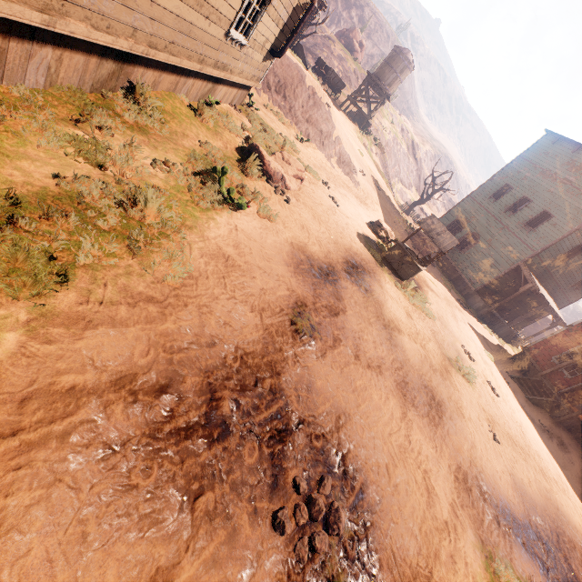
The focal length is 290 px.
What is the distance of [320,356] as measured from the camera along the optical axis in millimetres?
4617

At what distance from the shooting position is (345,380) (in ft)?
15.3

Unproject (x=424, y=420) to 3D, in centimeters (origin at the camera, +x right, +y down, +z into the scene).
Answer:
(256, 249, 560)

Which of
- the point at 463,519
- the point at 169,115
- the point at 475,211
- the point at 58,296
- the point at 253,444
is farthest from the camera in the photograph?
the point at 475,211

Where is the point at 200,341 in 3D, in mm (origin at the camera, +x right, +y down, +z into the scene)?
(-1004, 560, 3229)

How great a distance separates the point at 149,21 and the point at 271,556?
23.3 ft

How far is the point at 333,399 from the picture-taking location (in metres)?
4.16

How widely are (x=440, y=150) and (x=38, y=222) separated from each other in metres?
79.3

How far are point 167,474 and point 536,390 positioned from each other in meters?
18.7

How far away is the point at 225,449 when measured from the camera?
2684 mm

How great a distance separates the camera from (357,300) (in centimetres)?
713

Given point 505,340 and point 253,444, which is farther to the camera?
point 505,340

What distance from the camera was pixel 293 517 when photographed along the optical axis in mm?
2705

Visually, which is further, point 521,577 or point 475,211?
point 475,211

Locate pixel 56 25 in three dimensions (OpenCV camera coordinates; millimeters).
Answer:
(-2702, -3069, 3357)

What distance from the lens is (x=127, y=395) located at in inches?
94.8

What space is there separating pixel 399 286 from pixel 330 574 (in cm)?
894

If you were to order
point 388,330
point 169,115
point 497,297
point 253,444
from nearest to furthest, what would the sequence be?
point 253,444, point 169,115, point 388,330, point 497,297

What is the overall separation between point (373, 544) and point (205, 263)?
389cm

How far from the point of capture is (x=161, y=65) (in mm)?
5773

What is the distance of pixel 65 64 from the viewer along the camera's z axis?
405 centimetres

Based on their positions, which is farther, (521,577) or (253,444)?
(521,577)

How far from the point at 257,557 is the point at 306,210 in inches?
309
